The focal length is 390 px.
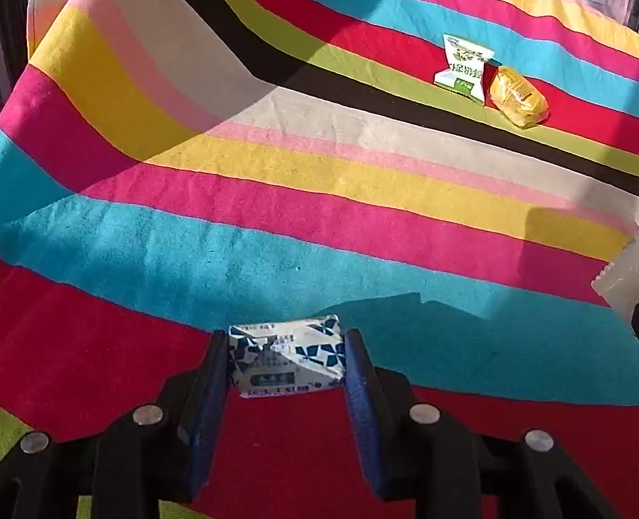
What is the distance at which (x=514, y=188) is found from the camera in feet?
0.84

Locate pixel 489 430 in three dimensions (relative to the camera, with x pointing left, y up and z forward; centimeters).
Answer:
(-6.6, -6.5, 12.9)

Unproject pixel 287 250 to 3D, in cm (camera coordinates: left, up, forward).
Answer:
(1.5, 0.5, 18.7)

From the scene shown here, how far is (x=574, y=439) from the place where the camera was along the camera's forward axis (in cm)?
12.5

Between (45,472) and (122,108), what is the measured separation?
0.23m

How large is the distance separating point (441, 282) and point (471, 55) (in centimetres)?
29.5

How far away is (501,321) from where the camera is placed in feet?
0.55

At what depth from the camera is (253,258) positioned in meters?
0.18

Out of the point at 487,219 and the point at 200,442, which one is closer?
the point at 200,442

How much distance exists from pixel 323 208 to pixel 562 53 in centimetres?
40.8

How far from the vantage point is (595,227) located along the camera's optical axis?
236 millimetres

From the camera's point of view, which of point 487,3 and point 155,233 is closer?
point 155,233

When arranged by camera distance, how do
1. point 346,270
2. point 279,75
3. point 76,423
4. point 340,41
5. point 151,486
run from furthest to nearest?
1. point 340,41
2. point 279,75
3. point 346,270
4. point 76,423
5. point 151,486

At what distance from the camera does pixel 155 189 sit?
21.2cm

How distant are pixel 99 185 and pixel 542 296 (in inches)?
10.38

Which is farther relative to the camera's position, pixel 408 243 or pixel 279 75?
pixel 279 75

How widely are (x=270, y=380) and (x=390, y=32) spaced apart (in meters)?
0.40

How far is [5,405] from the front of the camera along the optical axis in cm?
10.8

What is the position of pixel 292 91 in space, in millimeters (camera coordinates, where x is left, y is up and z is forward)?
(22, 144, 311)

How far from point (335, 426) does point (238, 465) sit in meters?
0.04

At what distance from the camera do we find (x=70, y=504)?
5.8 cm

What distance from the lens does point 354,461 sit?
11.8cm

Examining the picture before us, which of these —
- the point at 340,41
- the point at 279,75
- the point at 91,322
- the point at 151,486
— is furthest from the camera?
the point at 340,41
